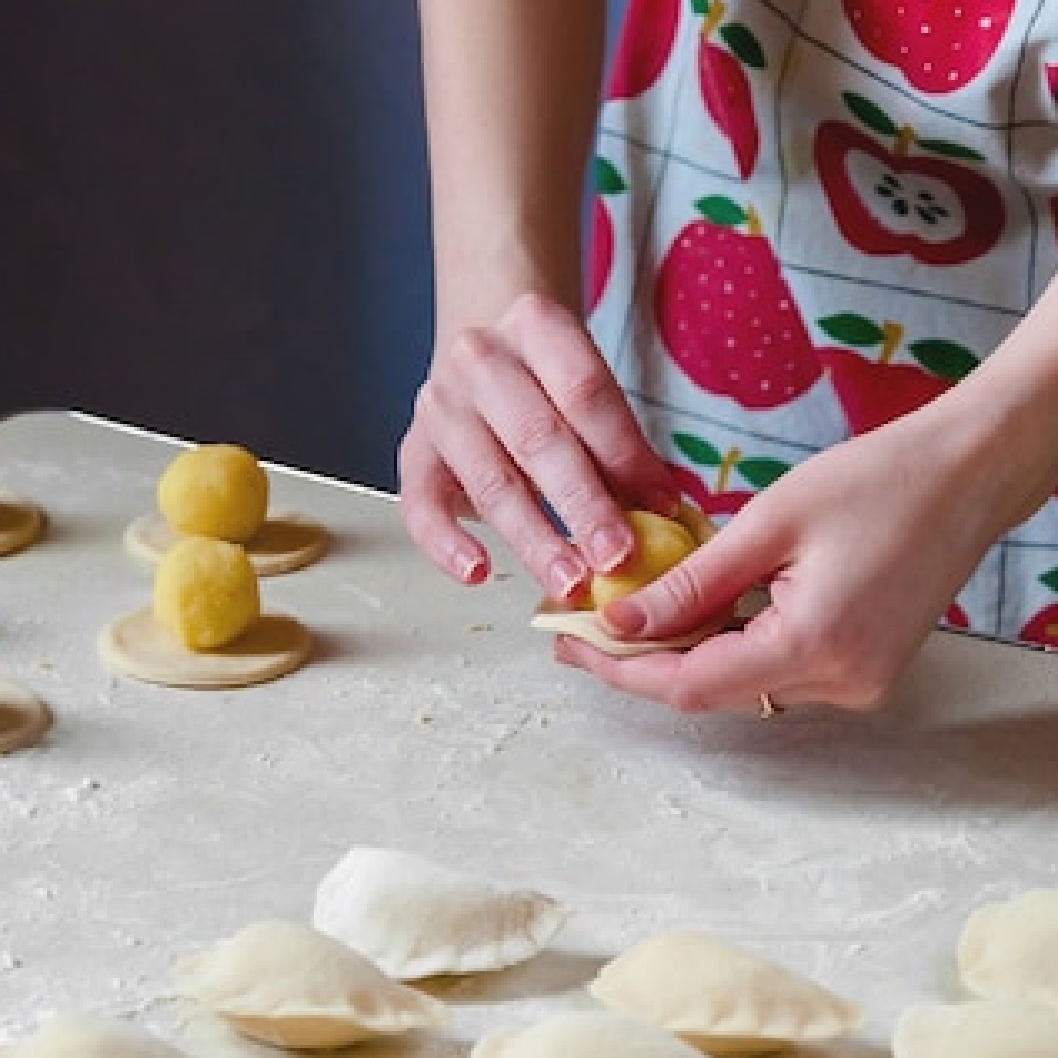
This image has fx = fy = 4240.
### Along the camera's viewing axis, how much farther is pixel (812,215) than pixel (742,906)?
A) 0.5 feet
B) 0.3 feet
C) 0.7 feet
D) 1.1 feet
D) 1.1 feet

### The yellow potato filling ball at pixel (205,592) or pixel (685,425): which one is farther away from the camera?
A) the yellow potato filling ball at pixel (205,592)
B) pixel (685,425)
B) pixel (685,425)

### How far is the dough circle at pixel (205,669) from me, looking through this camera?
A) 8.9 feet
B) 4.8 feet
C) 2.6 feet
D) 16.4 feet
B) 4.8 feet

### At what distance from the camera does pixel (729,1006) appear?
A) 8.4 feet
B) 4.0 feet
B) 4.0 feet

